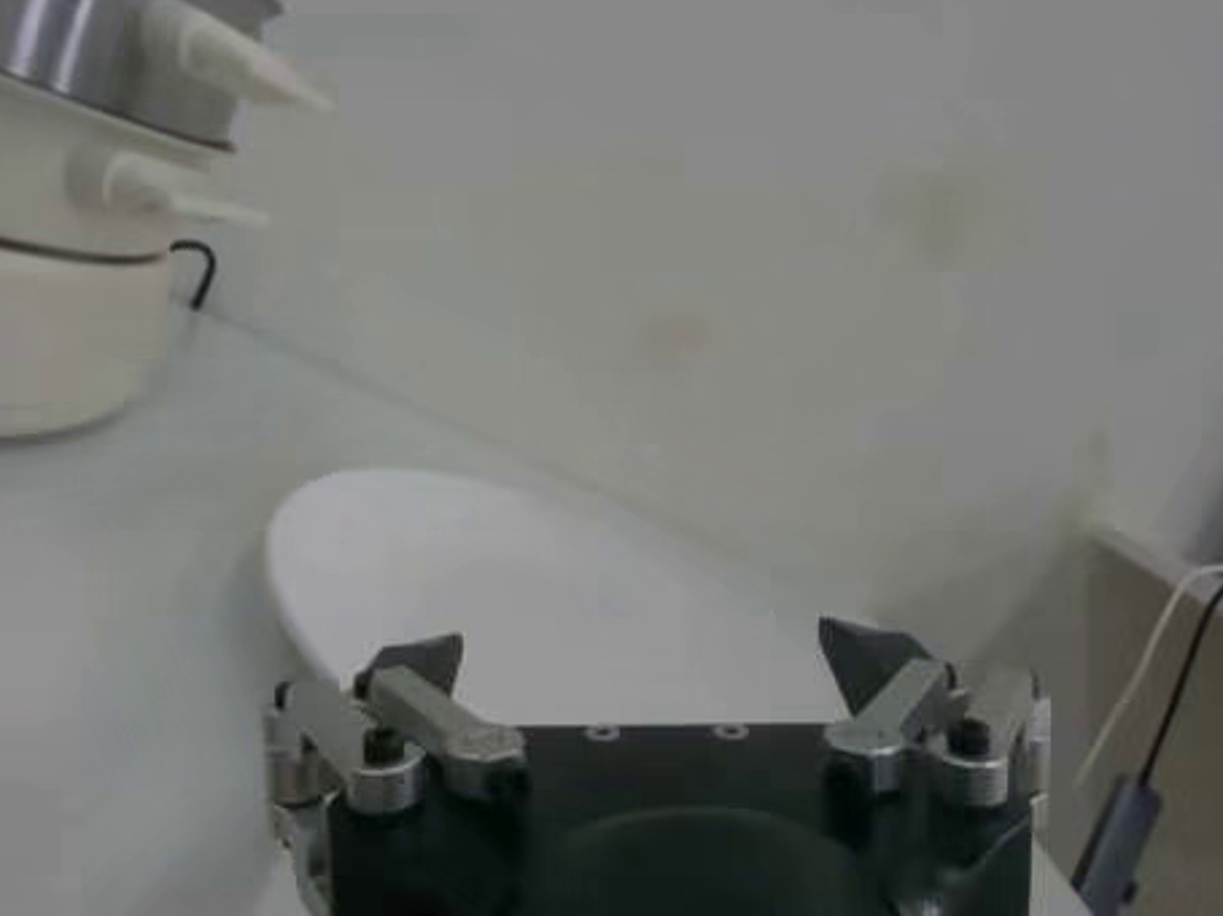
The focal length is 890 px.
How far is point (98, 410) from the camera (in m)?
0.412
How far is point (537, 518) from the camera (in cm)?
52.6
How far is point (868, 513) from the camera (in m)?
0.755
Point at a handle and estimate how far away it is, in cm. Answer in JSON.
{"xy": [195, 41], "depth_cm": 33.2}
